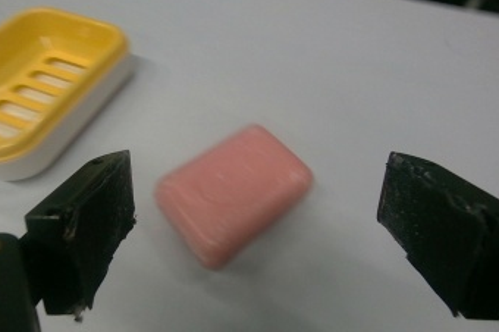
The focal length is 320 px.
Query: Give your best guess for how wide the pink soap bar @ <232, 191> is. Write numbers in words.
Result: Five centimetres
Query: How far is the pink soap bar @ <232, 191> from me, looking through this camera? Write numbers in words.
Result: Sixteen centimetres
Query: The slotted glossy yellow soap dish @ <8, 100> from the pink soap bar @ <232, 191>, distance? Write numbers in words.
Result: Seventeen centimetres
